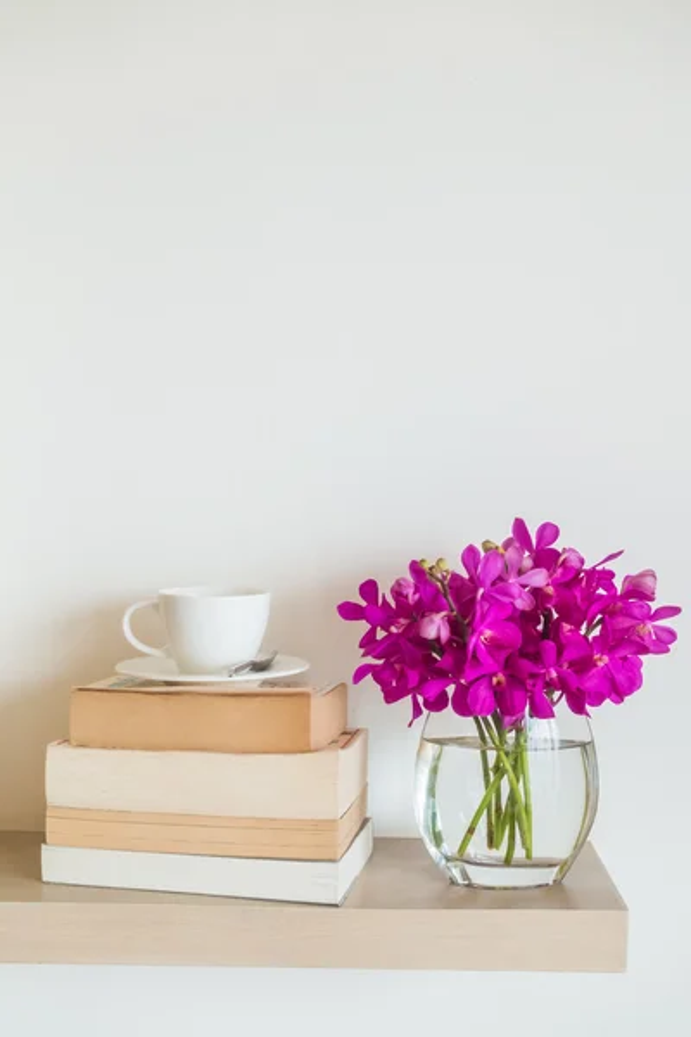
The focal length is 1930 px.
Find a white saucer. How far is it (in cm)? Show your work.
Location: (177, 678)
Endpoints: (116, 671), (306, 669)
Span in the image = sqrt((306 - 116)^2 + (671 - 669)^2) = 190 px
Actual span ≈ 14.7 cm
Distance = focal length * actual span / span in the image = 1930 * 14.7 / 190 = 149.3 cm
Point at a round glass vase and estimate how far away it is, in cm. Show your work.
Location: (505, 797)
Endpoints: (415, 806), (596, 787)
Span in the image = sqrt((596 - 415)^2 + (806 - 787)^2) = 182 px
Actual span ≈ 13.4 cm
Distance = focal length * actual span / span in the image = 1930 * 13.4 / 182 = 142.1 cm
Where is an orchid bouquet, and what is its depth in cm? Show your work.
Location: (508, 650)
Endpoints: (356, 681), (678, 609)
Span in the image = sqrt((678 - 356)^2 + (681 - 609)^2) = 330 px
Actual span ≈ 23.8 cm
Distance = focal length * actual span / span in the image = 1930 * 23.8 / 330 = 139.2 cm
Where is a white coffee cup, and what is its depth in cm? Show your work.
Location: (206, 626)
Endpoints: (123, 629), (266, 623)
Span in the image = sqrt((266 - 123)^2 + (629 - 623)^2) = 143 px
Actual span ≈ 10.8 cm
Distance = focal length * actual span / span in the image = 1930 * 10.8 / 143 = 145.8 cm
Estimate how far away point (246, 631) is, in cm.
145.3
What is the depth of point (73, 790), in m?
1.421
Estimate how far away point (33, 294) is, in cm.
160.3
